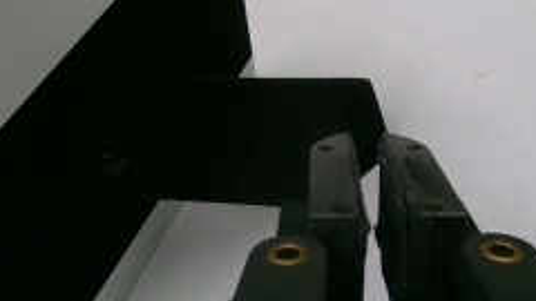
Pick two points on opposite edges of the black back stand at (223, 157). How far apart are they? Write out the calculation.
Actual size ≈ 4.4 cm
Edge pixels: (223, 79), (223, 201)
Size in the image = 201 − 79 = 122 px
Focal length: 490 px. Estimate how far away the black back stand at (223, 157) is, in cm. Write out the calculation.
Distance from the camera = focal length × actual size / size in the image = 490 × 4.4 / 122 = 17.7 cm
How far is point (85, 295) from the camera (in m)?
0.18
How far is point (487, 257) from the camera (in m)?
0.07
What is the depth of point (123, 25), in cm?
15.2
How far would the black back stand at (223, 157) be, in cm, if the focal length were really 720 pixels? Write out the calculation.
Distance from the camera = focal length × actual size / size in the image = 720 × 4.4 / 122 = 26.0 cm
